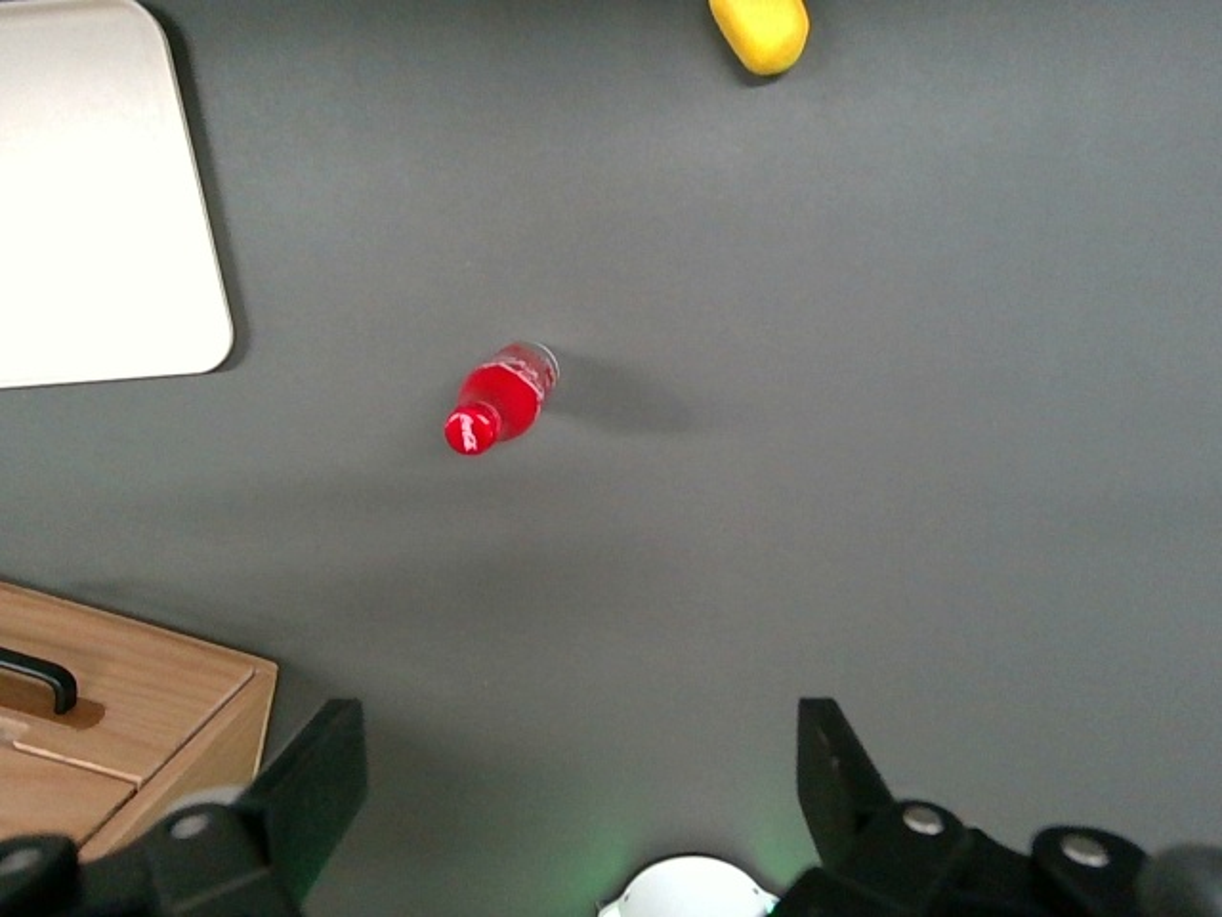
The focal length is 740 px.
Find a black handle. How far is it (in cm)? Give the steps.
Pixel: (31, 667)
Edge pixels: (11, 650), (75, 702)
Span in pixels = sqrt((75 - 11)**2 + (702 - 650)**2) = 82 px
Actual span ~ 5.9 cm
Depth = focal length * actual span / span in pixels = 740 * 5.9 / 82 = 53.2 cm
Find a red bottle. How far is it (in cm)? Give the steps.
Pixel: (503, 396)
Edge pixels: (474, 372), (529, 427)
Span in pixels = sqrt((529 - 474)**2 + (427 - 372)**2) = 78 px
Actual span ~ 5.1 cm
Depth = focal length * actual span / span in pixels = 740 * 5.1 / 78 = 48.4 cm
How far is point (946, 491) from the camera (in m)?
0.607
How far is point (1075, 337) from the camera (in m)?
0.568
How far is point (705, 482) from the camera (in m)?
0.611
